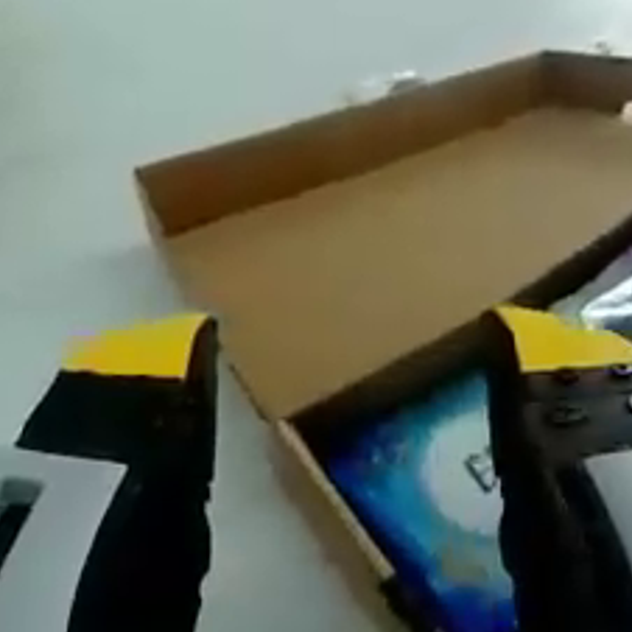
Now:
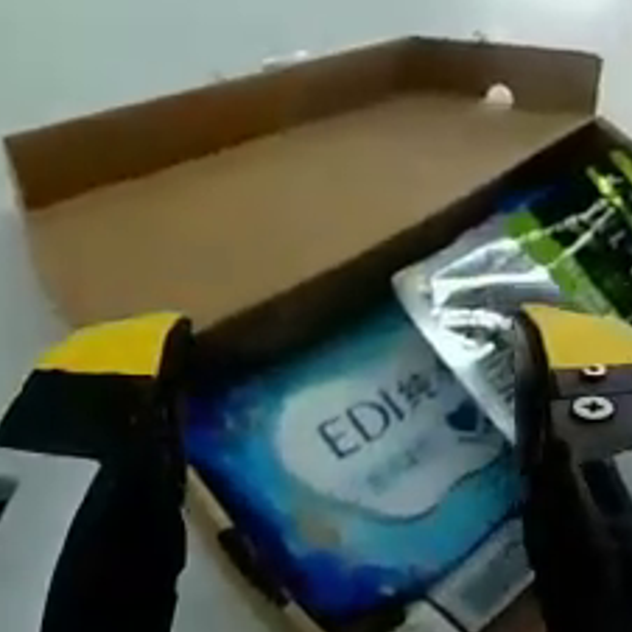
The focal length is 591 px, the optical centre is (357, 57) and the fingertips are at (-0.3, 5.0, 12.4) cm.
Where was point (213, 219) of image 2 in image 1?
[360, 251]
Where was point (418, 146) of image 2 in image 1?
[560, 170]
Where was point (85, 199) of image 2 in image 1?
[221, 226]
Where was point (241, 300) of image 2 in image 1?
[393, 333]
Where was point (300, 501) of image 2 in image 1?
[447, 539]
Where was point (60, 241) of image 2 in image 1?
[197, 272]
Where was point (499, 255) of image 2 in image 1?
out of view
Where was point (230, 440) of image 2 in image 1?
[374, 474]
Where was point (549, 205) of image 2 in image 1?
out of view
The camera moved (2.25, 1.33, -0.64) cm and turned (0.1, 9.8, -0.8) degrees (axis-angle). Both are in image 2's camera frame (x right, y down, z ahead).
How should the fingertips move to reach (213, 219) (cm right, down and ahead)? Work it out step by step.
Match in image 1: (360, 251)
Lens distortion: too large to triangulate
Depth ≈ 25.6 cm
Right of the camera ≈ -6.5 cm
Down from the camera ≈ 7.4 cm
From the fingertips = (right, down, depth) - fingertips = (-6.5, 7.4, 25.6) - (-0.3, 5.0, 12.4) = (-6.2, 2.4, 13.2) cm
Would the fingertips close on that exact spot? no
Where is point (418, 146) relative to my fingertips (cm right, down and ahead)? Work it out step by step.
Match in image 1: (560, 170)
Lens distortion: too large to triangulate
Depth ≈ 32.2 cm
Right of the camera = (x - centre x) · depth / focal length = (418 - 357) · 32.2 / 591 = 3.3 cm
Down from the camera = (y - centre y) · depth / focal length = (146 - 57) · 32.2 / 591 = 4.8 cm
From the fingertips = (right, down, depth) - fingertips = (3.3, 4.8, 32.2) - (-0.3, 5.0, 12.4) = (3.6, -0.2, 19.8) cm
Would the fingertips close on that exact spot? no
